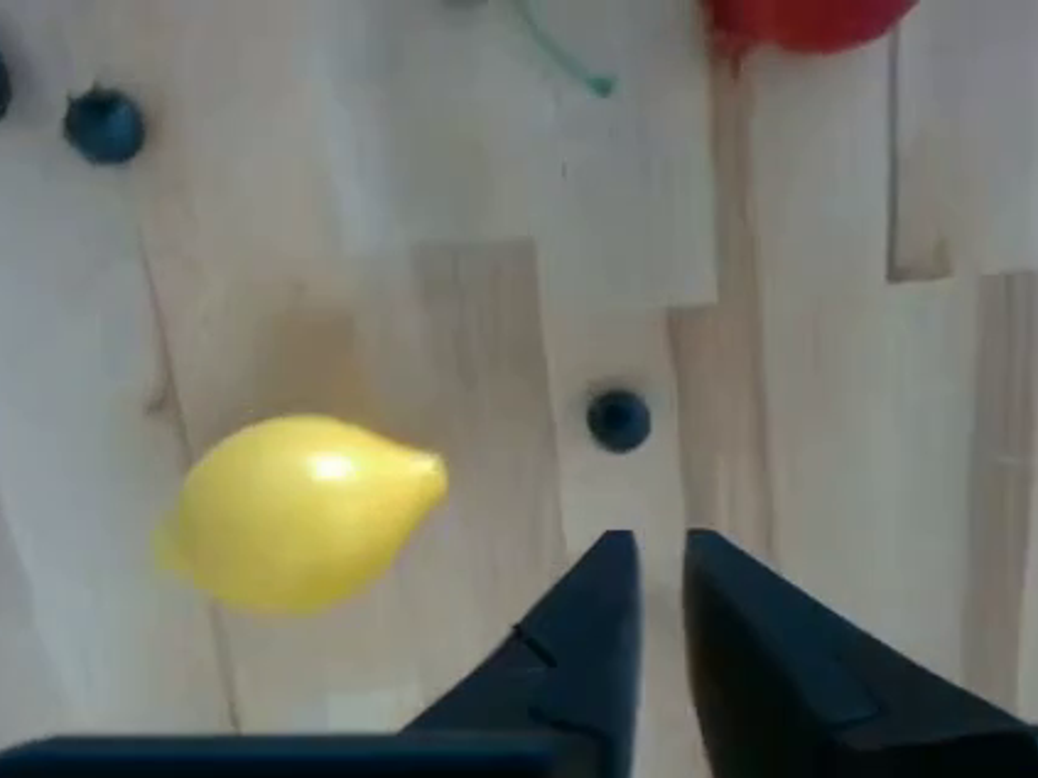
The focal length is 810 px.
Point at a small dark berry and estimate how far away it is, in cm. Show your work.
Location: (106, 131)
Edge pixels: (79, 150), (131, 98)
Apparent span = √((131 − 79)² + (150 − 98)²) = 74 px
Physical span ≈ 1.5 cm
Distance from the camera = focal length × physical span ÷ apparent span = 810 × 1.5 ÷ 74 = 16.4 cm
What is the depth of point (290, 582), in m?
0.168
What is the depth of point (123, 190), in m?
0.175
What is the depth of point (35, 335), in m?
0.181
